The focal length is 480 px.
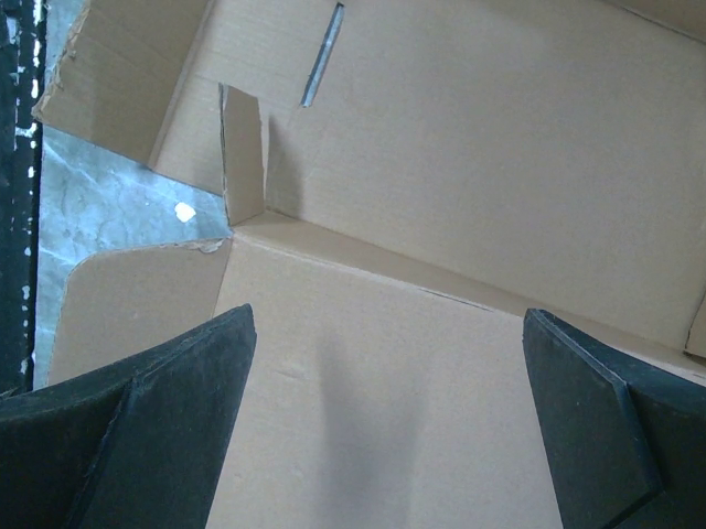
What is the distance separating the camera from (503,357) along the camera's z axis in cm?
20.6

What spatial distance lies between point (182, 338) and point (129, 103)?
0.553 feet

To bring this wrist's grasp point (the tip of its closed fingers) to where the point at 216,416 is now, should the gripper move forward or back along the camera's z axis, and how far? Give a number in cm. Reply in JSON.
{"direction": "back", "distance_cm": 2.4}

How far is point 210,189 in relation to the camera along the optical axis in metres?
0.263

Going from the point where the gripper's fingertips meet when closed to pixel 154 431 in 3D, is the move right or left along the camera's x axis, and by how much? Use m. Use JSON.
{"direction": "left", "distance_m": 0.049}

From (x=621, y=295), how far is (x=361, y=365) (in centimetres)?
16.0

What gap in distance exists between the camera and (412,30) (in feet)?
0.850

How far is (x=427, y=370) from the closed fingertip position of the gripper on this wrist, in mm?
69

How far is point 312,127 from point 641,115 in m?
0.188

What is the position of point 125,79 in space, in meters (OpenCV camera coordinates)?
(-0.106, -0.087, 0.236)

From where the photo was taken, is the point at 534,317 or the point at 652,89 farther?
the point at 652,89

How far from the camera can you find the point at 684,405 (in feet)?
0.219

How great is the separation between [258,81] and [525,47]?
14.9cm

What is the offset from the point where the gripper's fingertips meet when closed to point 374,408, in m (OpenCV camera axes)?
(-0.001, 0.046, 0.063)

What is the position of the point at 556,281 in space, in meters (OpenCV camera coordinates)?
(0.115, 0.010, 0.259)

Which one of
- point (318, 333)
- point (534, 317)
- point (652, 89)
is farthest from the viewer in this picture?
point (652, 89)

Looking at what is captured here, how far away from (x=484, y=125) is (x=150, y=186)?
0.598 feet

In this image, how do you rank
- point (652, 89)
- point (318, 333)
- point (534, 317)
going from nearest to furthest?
point (534, 317) → point (318, 333) → point (652, 89)

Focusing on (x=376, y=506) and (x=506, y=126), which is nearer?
(x=376, y=506)

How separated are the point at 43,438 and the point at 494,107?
251mm

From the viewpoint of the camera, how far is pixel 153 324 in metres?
0.182

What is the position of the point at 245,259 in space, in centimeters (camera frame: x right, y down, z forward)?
(-4.4, -0.2, 20.4)

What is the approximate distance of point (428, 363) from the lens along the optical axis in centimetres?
20.8

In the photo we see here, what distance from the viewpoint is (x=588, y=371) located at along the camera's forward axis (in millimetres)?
91

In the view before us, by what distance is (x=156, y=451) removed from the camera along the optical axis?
9.7 cm

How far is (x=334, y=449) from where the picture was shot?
0.217 meters

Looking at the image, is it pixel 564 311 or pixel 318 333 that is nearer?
pixel 318 333
